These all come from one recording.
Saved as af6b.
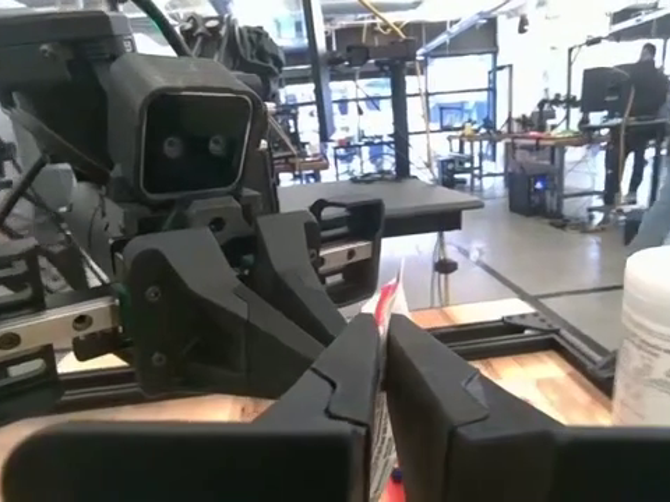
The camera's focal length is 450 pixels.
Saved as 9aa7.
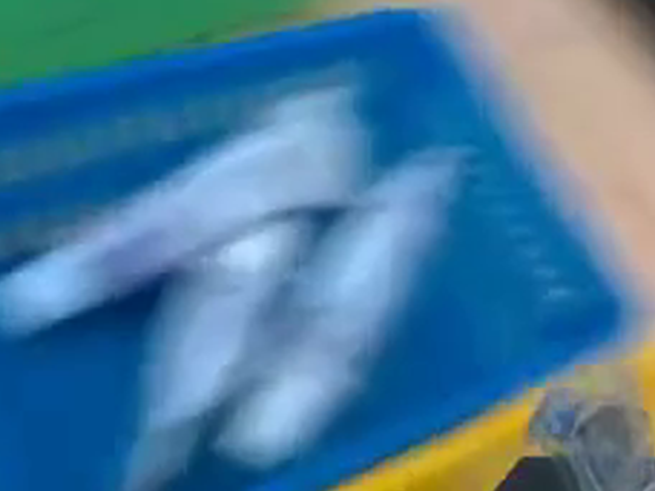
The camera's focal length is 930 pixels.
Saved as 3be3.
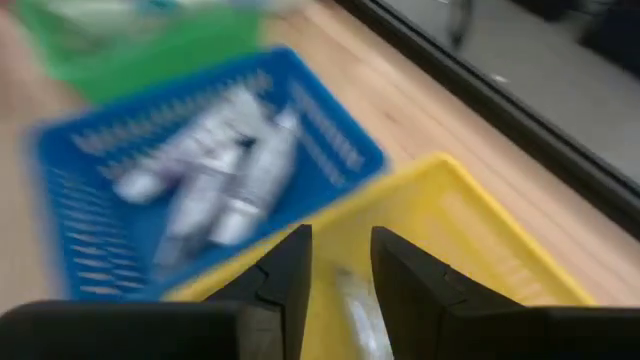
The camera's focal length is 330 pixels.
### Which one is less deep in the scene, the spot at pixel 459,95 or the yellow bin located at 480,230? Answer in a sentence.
For the spot at pixel 459,95 versus the yellow bin located at 480,230, closer to the camera is the yellow bin located at 480,230.

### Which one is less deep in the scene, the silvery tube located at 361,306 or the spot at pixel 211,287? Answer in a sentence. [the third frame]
Depth-wise, of the silvery tube located at 361,306 and the spot at pixel 211,287, the nearer is the spot at pixel 211,287.

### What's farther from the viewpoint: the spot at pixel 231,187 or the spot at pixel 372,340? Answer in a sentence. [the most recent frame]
Of the spot at pixel 231,187 and the spot at pixel 372,340, the camera is farther from the spot at pixel 231,187.

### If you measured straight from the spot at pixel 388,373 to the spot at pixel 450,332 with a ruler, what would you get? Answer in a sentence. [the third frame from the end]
In the real scene, the spot at pixel 388,373 and the spot at pixel 450,332 are separated by 23.0 inches, point to point.

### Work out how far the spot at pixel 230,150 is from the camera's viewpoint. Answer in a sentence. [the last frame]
The z-distance from the camera to the spot at pixel 230,150 is 8.2 inches.

